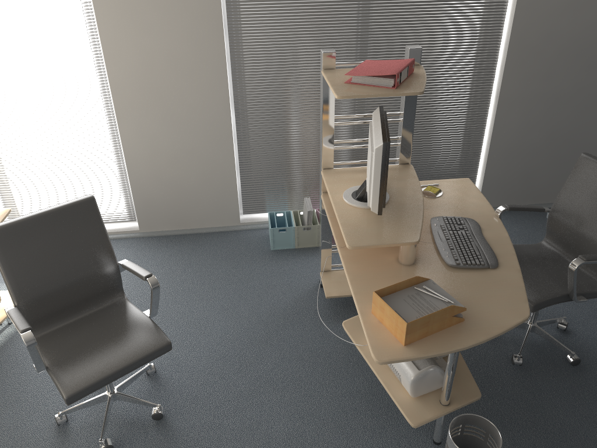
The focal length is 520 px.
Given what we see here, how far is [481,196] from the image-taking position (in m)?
3.08

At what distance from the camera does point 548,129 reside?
13.3ft

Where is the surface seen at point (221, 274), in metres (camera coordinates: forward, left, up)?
(3.67, 0.55, -0.36)

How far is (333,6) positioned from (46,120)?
215 centimetres

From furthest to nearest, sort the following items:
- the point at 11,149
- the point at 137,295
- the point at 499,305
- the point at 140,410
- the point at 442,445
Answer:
the point at 11,149, the point at 137,295, the point at 140,410, the point at 442,445, the point at 499,305

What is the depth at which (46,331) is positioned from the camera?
2465 millimetres

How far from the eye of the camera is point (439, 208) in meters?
2.95

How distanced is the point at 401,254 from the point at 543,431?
3.68 feet

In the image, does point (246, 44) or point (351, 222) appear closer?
point (351, 222)

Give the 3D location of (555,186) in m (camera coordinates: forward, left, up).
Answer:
(4.34, -2.16, 0.32)

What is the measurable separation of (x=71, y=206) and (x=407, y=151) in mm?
1860

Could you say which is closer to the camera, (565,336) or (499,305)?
(499,305)

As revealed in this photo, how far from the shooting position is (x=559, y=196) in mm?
2907

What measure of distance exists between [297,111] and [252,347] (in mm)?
1766

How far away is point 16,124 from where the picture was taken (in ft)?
12.0

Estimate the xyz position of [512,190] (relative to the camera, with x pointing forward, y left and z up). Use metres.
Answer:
(4.32, -1.79, 0.28)

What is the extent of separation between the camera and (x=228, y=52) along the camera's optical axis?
3.63 metres

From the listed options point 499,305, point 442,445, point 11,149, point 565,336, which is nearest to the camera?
point 499,305

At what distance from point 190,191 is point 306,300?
51.1 inches

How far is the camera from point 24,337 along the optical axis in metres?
2.04

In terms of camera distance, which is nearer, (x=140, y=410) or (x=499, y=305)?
(x=499, y=305)

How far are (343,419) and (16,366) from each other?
1878 millimetres

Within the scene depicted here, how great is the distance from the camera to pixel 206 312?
3.33 m
